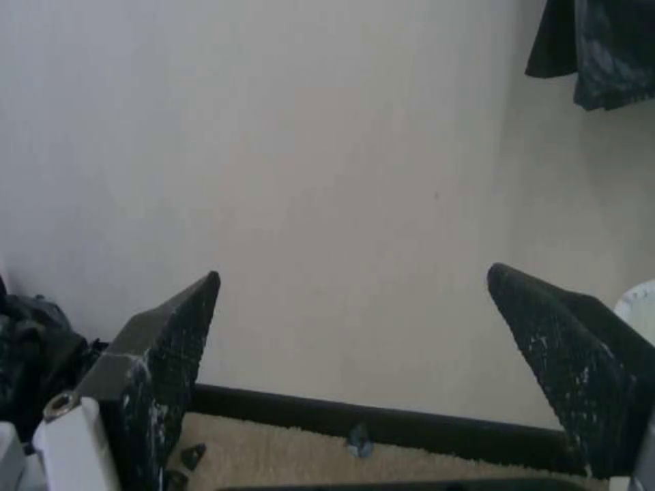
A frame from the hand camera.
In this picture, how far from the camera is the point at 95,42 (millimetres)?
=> About 464 mm
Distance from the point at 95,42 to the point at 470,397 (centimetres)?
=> About 67.9 cm
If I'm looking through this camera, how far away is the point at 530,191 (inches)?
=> About 16.0 in
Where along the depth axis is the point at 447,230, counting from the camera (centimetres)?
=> About 44.6 cm
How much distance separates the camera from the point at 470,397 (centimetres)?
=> About 51.8 cm
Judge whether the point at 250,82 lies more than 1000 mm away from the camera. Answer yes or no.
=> No
